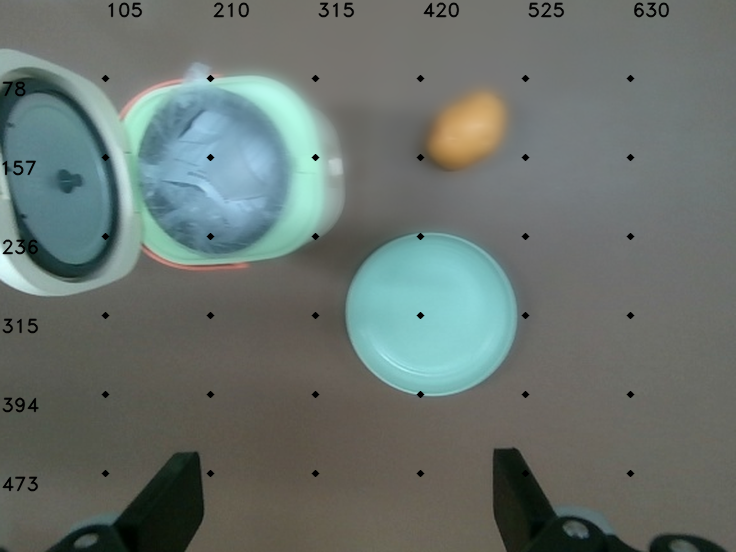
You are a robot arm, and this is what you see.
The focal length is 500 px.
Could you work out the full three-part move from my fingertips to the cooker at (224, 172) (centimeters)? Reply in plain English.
12.6 cm to the left, 10.6 cm up and 27.6 cm forward from the fingertips.
